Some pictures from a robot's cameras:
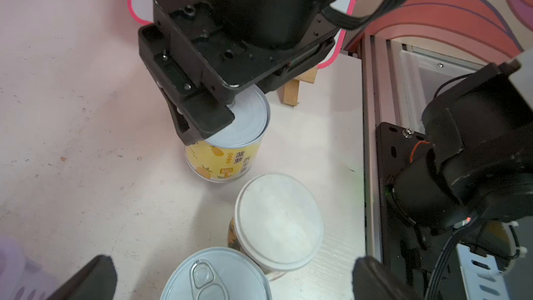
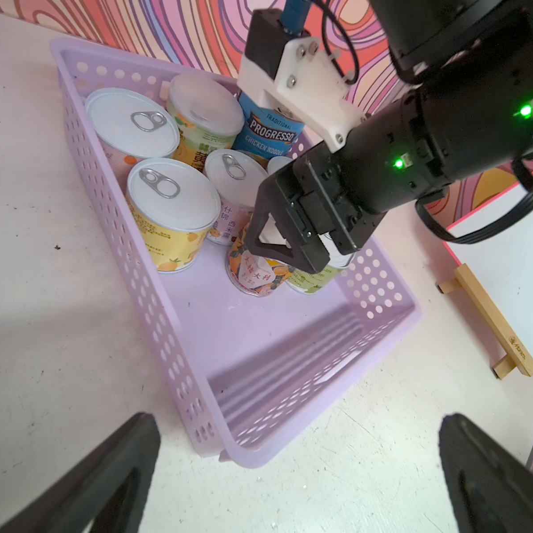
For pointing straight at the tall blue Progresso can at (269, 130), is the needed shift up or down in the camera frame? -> up
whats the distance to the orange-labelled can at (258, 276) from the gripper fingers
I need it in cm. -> 20.0
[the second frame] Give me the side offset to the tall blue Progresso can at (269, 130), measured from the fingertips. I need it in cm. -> 3.1 to the left
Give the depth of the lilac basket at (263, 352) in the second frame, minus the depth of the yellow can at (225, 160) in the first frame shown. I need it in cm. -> 8.2
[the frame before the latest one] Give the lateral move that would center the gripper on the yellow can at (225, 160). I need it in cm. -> 0.6 to the left
